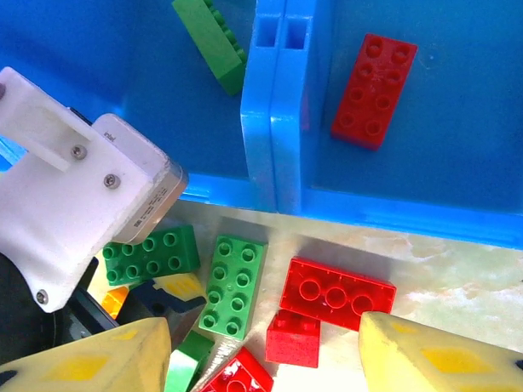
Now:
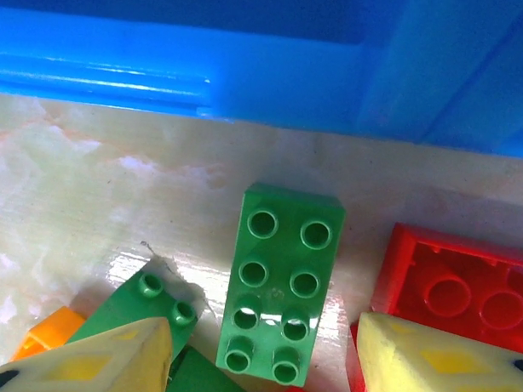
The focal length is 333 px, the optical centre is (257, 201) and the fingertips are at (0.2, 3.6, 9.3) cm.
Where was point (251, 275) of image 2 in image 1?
[218, 274]
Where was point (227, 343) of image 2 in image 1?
[204, 312]
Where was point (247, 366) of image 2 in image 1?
[213, 324]
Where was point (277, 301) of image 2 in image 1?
[229, 289]
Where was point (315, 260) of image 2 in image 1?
[247, 268]
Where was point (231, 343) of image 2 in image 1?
[206, 312]
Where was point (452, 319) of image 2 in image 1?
[314, 302]
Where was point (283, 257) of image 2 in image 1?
[233, 266]
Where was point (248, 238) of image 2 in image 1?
[218, 256]
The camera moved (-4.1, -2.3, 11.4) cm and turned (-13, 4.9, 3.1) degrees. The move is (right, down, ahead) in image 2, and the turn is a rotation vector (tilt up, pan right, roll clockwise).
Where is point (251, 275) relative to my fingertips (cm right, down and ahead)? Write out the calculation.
Same point in image 1: (218, 274)
Lens distortion: small
Without the rotation = (218, 274) rotated by (13, -4.9, -3.1) degrees = (192, 200)
Parallax in y = 200 - 275 = -75 px
Pixels from centre = 200 - 201 = -1 px
Depth = (focal length * move down - pixels from centre * move ahead) / parallax = (333 * (-2.3) - (-1) * 11.4) / (-75) = (-765.9 - (-11.4)) / (-75) = -754.5 / (-75) = 10.1 cm
Right of the camera = (x - centre x) * depth / focal length = (251 - 257) * 10.1 / 333 = -0.2 cm
Down from the camera = (y - centre y) * depth / focal length = (275 - 201) * 10.1 / 333 = 2.2 cm
Offset = (right, down, depth) - fingertips = (-0.2, 2.2, 10.1) - (0.2, 3.6, 9.3) = (-0.4, -1.4, 0.8) cm
Between the fingers? maybe
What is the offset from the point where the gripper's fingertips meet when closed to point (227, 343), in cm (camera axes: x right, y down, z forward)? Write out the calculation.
Same point in image 1: (204, 312)
Lens distortion: small
Without the rotation = (204, 312) rotated by (13, -4.9, -3.1) degrees = (181, 237)
Parallax in y = 237 - 343 = -106 px
Pixels from centre = 237 - 201 = 36 px
Depth = (focal length * move down - pixels from centre * move ahead) / parallax = (333 * (-2.3) - 36 * 11.4) / (-106) = (-765.9 - 410.4) / (-106) = -1176.3 / (-106) = 11.1 cm
Right of the camera = (x - centre x) * depth / focal length = (227 - 257) * 11.1 / 333 = -1.0 cm
Down from the camera = (y - centre y) * depth / focal length = (343 - 201) * 11.1 / 333 = 4.7 cm
Offset = (right, down, depth) - fingertips = (-1.0, 4.7, 11.1) - (0.2, 3.6, 9.3) = (-1.2, 1.1, 1.8) cm
Between the fingers? maybe
